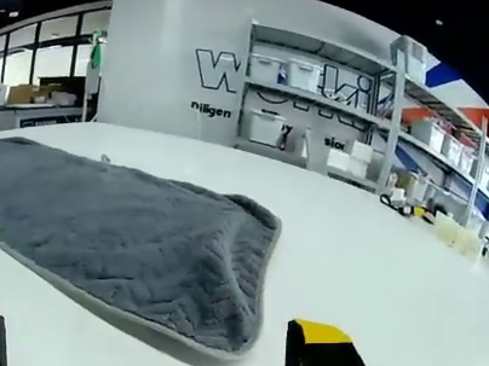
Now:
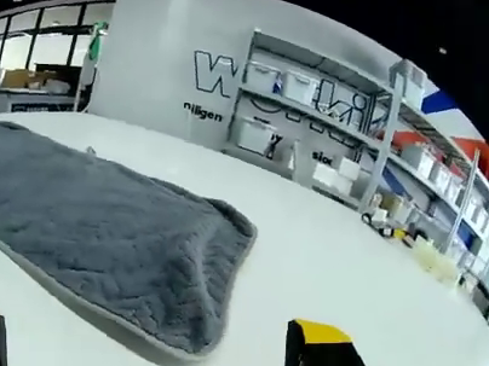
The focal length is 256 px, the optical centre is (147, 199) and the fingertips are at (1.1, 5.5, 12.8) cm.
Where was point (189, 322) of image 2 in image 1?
[225, 321]
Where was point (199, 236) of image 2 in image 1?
[224, 233]
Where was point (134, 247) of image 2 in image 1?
[161, 250]
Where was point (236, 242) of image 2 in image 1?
[262, 235]
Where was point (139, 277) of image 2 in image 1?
[169, 280]
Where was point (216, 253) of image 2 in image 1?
[243, 248]
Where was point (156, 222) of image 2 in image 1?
[180, 224]
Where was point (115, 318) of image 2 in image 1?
[149, 323]
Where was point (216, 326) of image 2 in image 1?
[252, 323]
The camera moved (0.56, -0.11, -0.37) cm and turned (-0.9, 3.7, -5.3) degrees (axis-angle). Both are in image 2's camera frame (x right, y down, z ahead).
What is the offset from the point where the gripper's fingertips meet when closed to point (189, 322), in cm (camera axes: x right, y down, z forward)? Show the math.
Same point in image 1: (225, 321)
Lens distortion: too large to triangulate
Depth by eye ≈ 17.2 cm
Right of the camera ≈ 3.1 cm
Down from the camera ≈ 9.1 cm
Offset = (right, down, depth) − fingertips = (3.1, 9.1, 17.2) − (1.1, 5.5, 12.8) = (2.0, 3.6, 4.4) cm
Between the fingers? no
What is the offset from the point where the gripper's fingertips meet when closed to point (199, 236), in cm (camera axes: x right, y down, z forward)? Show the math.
Same point in image 1: (224, 233)
Lens distortion: small
Corrected for the turn = (224, 233) rotated by (0.9, -3.7, 5.3) degrees = (203, 234)
Disparity in x = 203 − 199 = 4 px, too small to triangulate
Depth by eye ≈ 29.0 cm
Right of the camera ≈ 6.0 cm
Down from the camera ≈ 4.3 cm
Offset = (right, down, depth) − fingertips = (6.0, 4.3, 29.0) − (1.1, 5.5, 12.8) = (4.9, -1.2, 16.2) cm
Between the fingers? no
